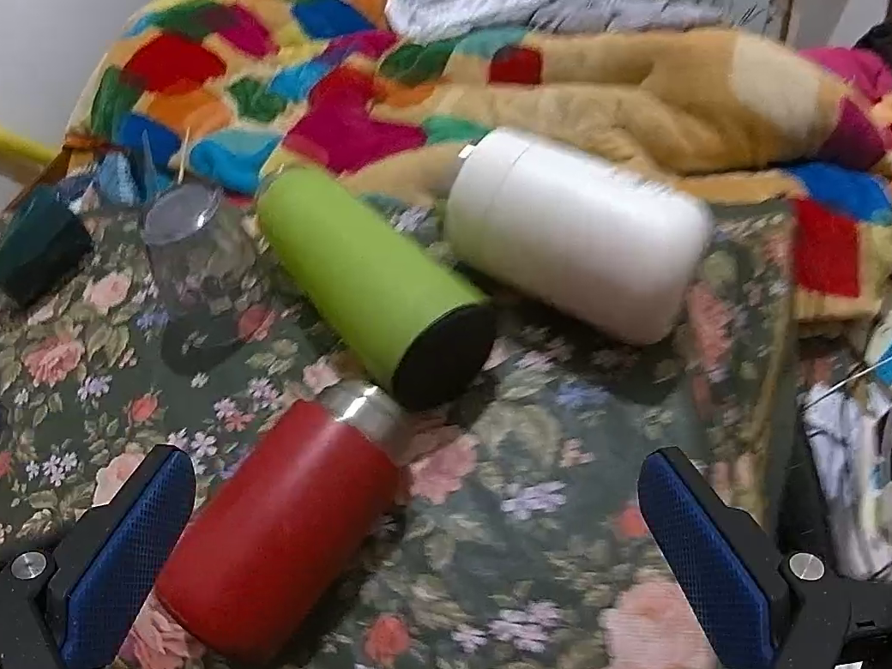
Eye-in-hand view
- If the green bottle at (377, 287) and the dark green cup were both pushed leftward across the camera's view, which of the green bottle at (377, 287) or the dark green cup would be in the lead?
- The dark green cup
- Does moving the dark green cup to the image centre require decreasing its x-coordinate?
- No
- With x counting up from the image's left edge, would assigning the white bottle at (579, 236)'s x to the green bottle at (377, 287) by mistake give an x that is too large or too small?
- Too large
